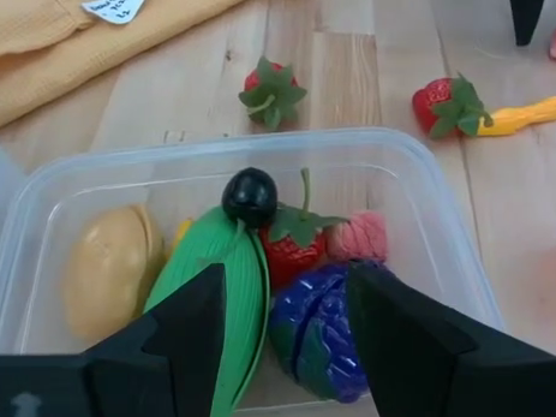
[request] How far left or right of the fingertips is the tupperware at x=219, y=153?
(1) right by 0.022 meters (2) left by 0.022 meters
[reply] 2
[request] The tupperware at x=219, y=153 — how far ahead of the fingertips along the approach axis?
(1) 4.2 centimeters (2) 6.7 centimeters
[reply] 2
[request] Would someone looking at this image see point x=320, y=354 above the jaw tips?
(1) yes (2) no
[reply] 2
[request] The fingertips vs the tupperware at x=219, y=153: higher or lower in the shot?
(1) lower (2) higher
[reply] 1
